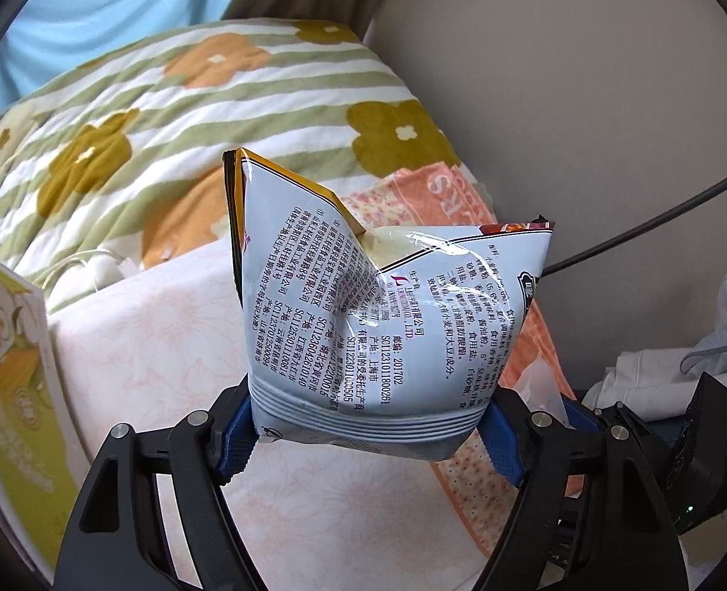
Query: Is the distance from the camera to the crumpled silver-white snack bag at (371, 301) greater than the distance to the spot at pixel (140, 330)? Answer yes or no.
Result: no
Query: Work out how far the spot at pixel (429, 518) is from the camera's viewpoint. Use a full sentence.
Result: The spot at pixel (429, 518) has a depth from the camera of 20 cm.
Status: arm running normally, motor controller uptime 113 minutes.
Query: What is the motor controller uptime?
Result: 113 minutes
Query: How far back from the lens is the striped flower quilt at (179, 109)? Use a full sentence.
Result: The striped flower quilt at (179, 109) sits 41 cm from the camera.
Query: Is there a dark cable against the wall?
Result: Yes, there is.
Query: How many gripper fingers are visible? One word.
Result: Two
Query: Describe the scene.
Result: A black gripper with blue pads holds a crumpled, silvery-white packet covered in printed Chinese text above a pale, faintly patterned surface. Behind it is bedding with green and white stripes and large flowers, next to a plain grey wall. A patterned orange-pink cloth lies under the packet, and part of a green and white package shows at the left edge.
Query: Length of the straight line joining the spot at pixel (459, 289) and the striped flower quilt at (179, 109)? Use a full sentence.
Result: As the crow flies, the spot at pixel (459, 289) to the striped flower quilt at (179, 109) is 63 cm.
